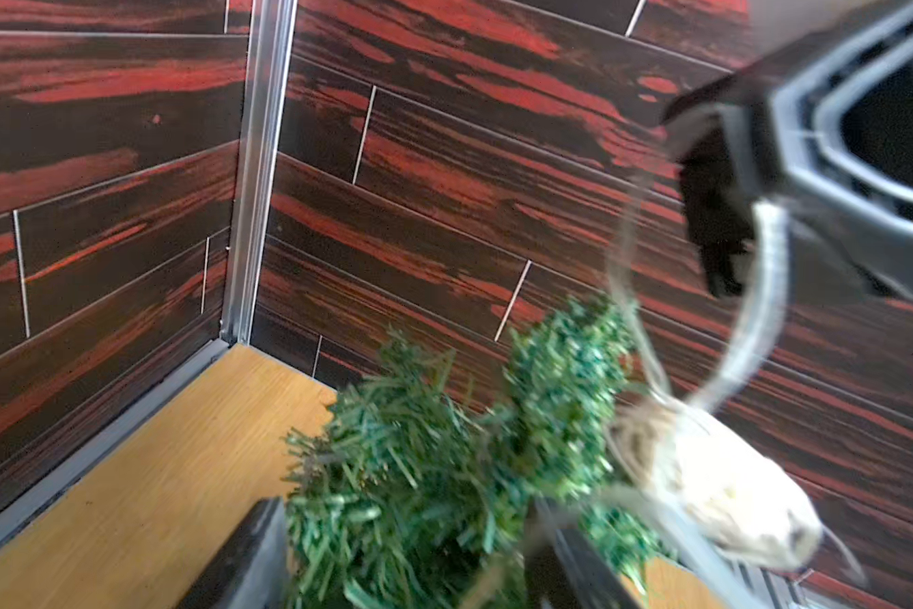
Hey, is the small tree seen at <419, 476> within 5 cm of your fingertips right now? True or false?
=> false
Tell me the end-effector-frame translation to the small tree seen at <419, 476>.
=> 0.8 cm right, then 5.6 cm down, then 5.6 cm forward
